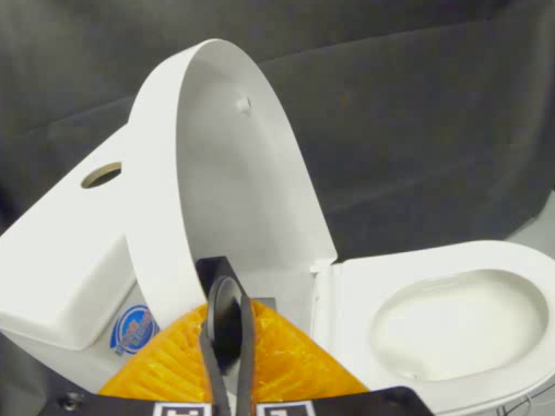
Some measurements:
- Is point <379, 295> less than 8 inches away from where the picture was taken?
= no
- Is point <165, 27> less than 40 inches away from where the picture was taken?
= yes
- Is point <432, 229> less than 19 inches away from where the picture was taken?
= no
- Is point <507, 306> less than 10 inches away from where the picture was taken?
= no
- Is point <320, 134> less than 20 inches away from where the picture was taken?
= no
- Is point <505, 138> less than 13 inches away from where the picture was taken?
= no
